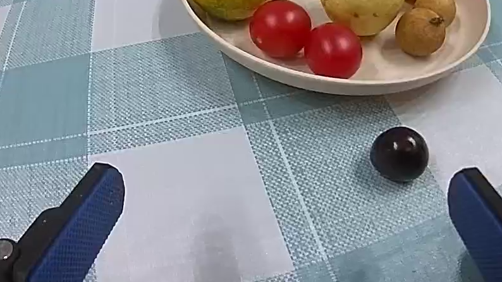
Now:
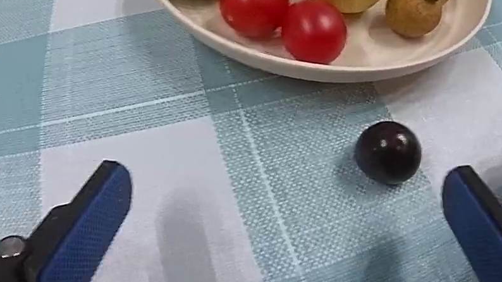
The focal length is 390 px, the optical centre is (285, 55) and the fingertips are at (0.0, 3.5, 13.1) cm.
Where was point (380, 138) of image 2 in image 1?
[392, 141]
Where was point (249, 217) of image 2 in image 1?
[279, 211]
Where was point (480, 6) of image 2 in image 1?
[480, 27]
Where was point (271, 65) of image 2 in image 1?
[297, 80]
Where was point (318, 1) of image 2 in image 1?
[336, 25]
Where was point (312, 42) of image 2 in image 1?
[331, 61]
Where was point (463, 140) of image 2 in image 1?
[467, 145]
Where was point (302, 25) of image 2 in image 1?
[323, 46]
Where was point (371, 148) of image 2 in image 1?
[385, 151]
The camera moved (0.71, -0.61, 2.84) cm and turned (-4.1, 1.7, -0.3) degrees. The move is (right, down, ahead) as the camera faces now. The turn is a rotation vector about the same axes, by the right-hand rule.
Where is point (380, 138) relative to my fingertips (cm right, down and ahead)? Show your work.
In image 1: (392, 141)
Lens distortion: small
Corrected for the turn = (392, 141) rotated by (4.1, -1.7, 0.3) degrees = (378, 112)
Parallax in y = 112 − 138 = -26 px
Pixels from centre = 112 − 55 = 57 px
Depth = (focal length × move down − pixels from centre × move ahead) ÷ parallax = (390 × (-0.61) − 57 × 2.84) ÷ (-26) = (-237.9 − 161.88) ÷ (-26) = -399.78 ÷ (-26) = 15.4 cm
Right of the camera ≈ 3.9 cm
Down from the camera ≈ 3.4 cm
Offset = (right, down, depth) − fingertips = (3.9, 3.4, 15.4) − (0.0, 3.5, 13.1) = (3.9, -0.1, 2.3) cm
Is that point where the fingertips would close? no
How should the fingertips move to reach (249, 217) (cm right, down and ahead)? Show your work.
In image 1: (279, 211)
Lens distortion: large, but it mostly cancels out here
Corrected for the turn = (279, 211) rotated by (4.1, -1.7, 0.3) degrees = (267, 180)
Parallax in y = 180 − 217 = -37 px
Pixels from centre = 180 − 55 = 125 px
Depth = (focal length × move down − pixels from centre × move ahead) ÷ parallax = (390 × (-0.61) − 125 × 2.84) ÷ (-37) = (-237.9 − 355) ÷ (-37) = -592.9 ÷ (-37) = 16.0 cm
Right of the camera ≈ -1.6 cm
Down from the camera ≈ 7.1 cm
Offset = (right, down, depth) − fingertips = (-1.6, 7.1, 16.0) − (0.0, 3.5, 13.1) = (-1.6, 3.6, 2.9) cm
Is that point where the fingertips would close? no
